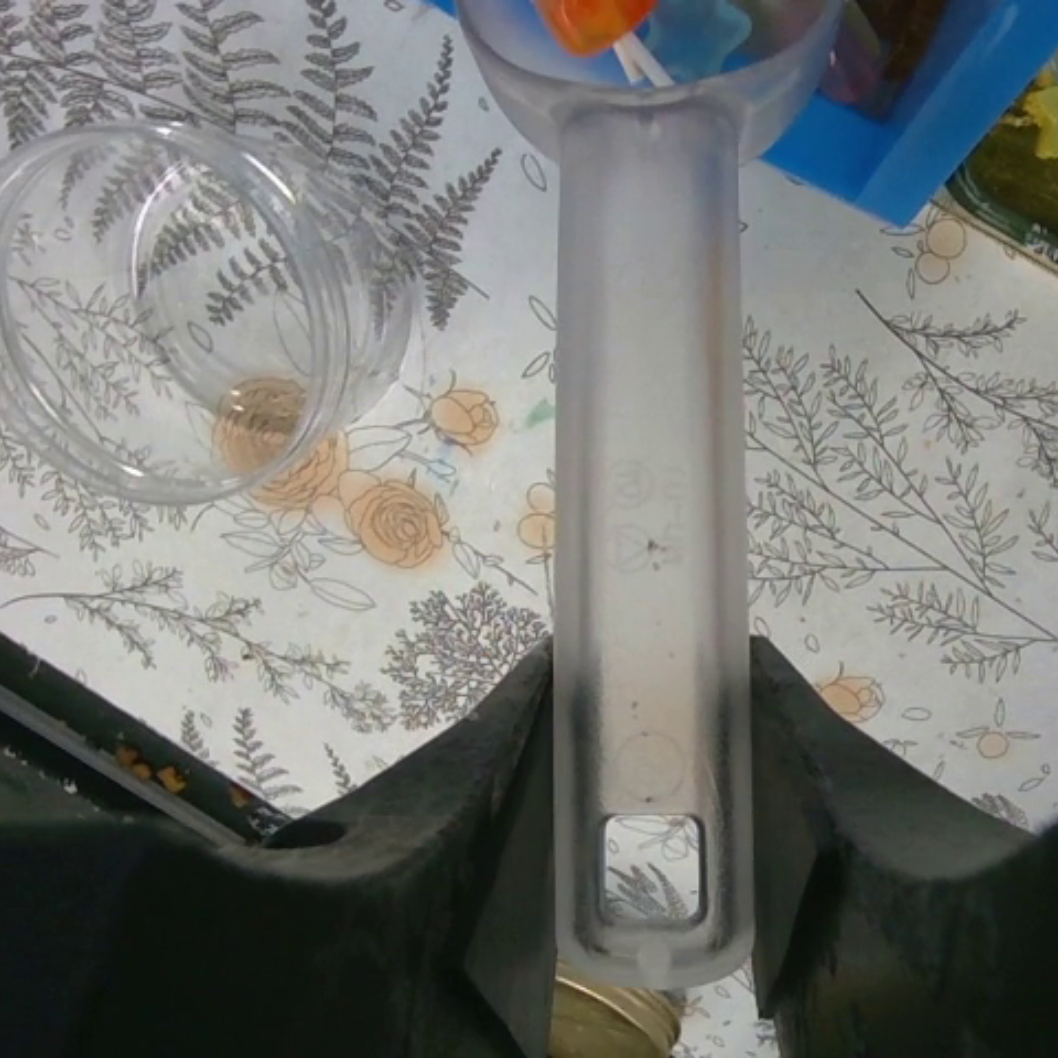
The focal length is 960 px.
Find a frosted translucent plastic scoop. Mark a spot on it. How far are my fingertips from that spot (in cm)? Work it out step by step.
Where the fingertips would meet: pixel (654, 657), depth ≈ 14.9 cm
Frosted translucent plastic scoop: pixel (646, 144), depth ≈ 12.6 cm
Forward = object depth − fingertip depth = 12.6 − 14.9 = -2.3 cm
Right of the fingertips ≈ -0.1 cm
Down from the fingertips ≈ -7.1 cm
Straight-line distance = √(forward² + right² + down²) = √((-2.3)² + (-0.1)² + (-7.1)²) = 7.5 cm
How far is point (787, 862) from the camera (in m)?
0.077
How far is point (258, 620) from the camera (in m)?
0.298
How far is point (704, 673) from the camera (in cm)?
11.7
